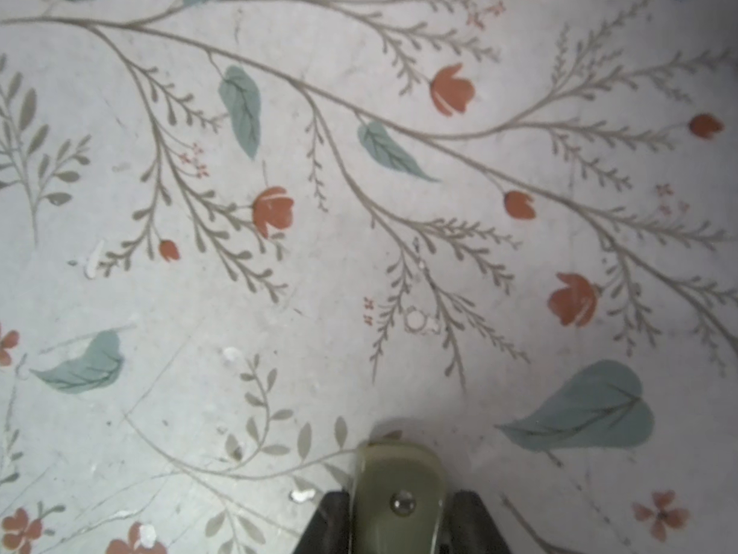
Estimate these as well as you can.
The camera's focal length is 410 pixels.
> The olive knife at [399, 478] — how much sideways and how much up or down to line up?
0 cm left; 1 cm up
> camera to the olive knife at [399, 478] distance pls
Approx. 9 cm
